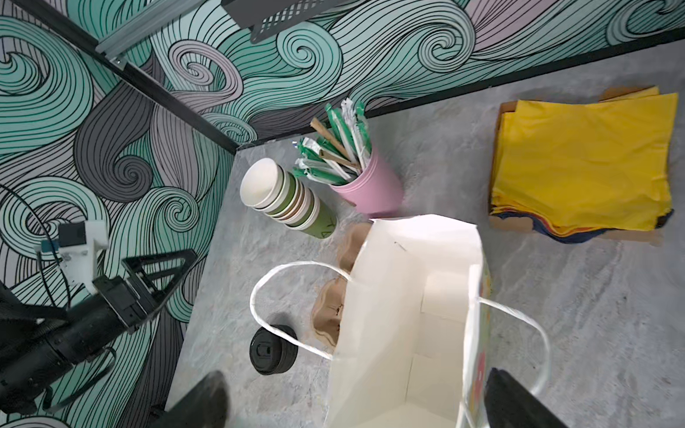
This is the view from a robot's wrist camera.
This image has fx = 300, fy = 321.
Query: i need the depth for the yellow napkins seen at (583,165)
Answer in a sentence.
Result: The yellow napkins seen at (583,165) has a depth from the camera of 43.1 centimeters.
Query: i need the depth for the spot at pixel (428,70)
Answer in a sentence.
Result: The spot at pixel (428,70) has a depth from the camera of 64.9 centimeters.
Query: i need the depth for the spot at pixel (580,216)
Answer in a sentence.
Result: The spot at pixel (580,216) has a depth from the camera of 40.7 centimeters.
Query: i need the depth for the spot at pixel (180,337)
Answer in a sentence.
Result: The spot at pixel (180,337) has a depth from the camera of 85.2 centimeters.
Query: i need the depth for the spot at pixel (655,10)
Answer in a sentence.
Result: The spot at pixel (655,10) has a depth from the camera of 46.9 centimeters.
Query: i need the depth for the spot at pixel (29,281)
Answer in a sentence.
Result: The spot at pixel (29,281) has a depth from the camera of 61.4 centimeters.
